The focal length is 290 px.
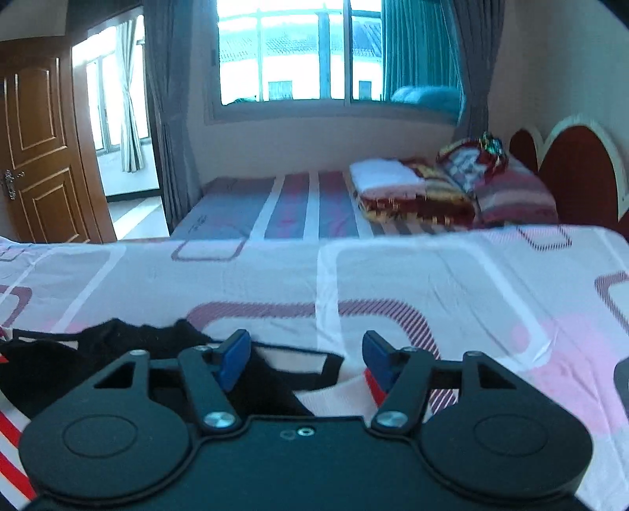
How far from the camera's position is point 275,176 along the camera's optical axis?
172.8 cm

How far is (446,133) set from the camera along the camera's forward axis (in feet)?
5.234

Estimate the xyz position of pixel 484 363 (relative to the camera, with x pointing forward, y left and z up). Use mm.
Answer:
(77, -56, -30)

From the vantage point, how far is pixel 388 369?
9.8cm

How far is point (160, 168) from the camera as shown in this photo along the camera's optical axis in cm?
168.3

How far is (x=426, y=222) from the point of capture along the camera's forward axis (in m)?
1.128

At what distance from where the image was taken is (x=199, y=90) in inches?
58.07

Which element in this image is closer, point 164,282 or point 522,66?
point 164,282

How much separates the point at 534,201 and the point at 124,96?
13.157ft

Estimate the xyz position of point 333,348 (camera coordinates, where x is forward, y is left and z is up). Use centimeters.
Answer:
(26.1, -2.2, -7.3)

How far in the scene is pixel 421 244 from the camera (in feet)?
1.350

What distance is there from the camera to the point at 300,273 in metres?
0.363

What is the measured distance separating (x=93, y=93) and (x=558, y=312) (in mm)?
4450

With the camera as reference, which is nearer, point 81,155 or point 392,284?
point 392,284

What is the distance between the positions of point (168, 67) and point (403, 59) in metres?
2.409

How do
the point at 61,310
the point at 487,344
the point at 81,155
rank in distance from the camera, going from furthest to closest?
1. the point at 81,155
2. the point at 61,310
3. the point at 487,344

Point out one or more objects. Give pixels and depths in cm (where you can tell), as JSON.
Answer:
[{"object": "window", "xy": [299, 55]}, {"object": "patterned bedsheet", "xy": [452, 275], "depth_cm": 34.5}]

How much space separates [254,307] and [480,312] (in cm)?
25.2
